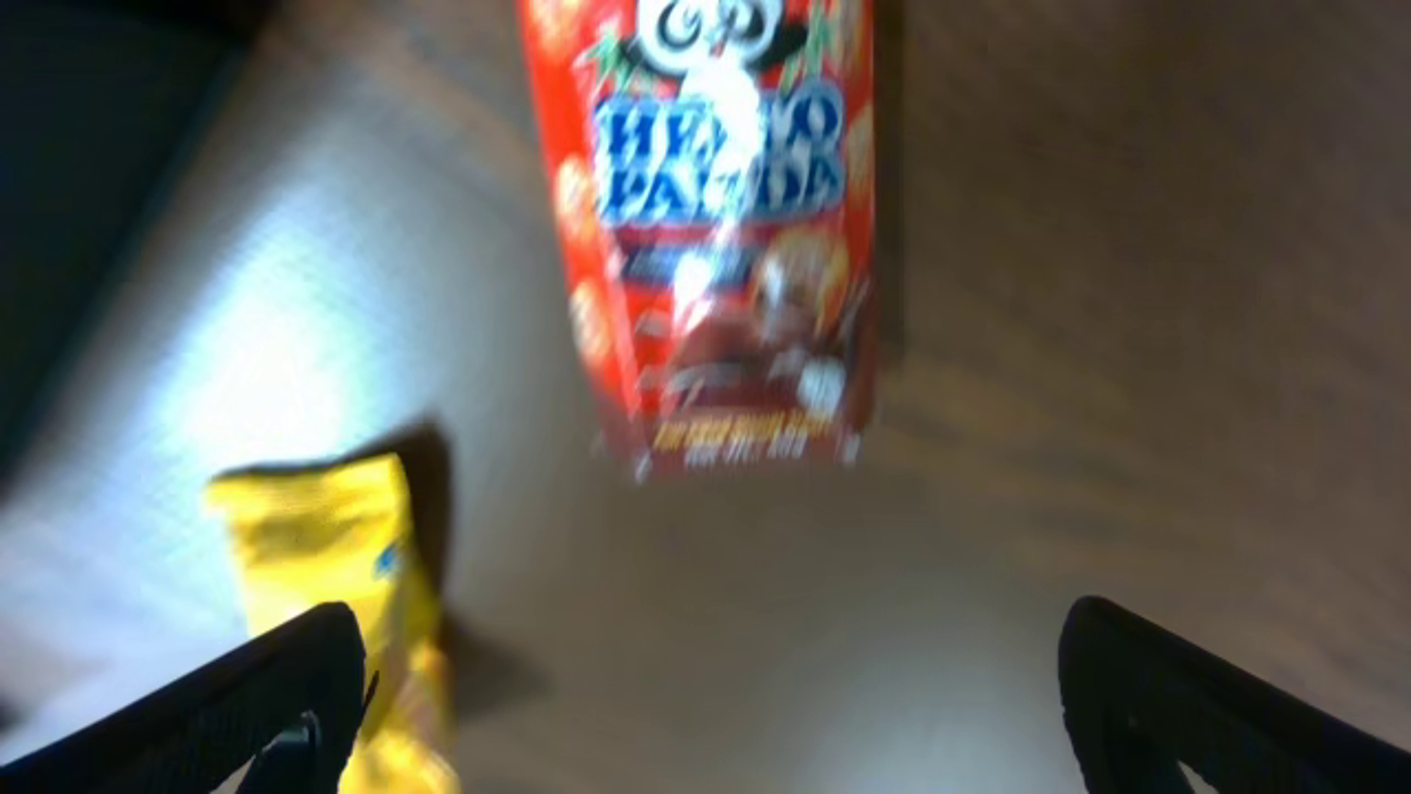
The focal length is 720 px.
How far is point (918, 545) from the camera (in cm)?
24.9
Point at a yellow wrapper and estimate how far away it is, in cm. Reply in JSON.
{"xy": [320, 521], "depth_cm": 21.0}
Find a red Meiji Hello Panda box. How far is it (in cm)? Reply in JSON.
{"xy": [702, 95], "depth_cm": 15.3}
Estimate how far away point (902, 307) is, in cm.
21.7
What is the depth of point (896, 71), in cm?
19.2
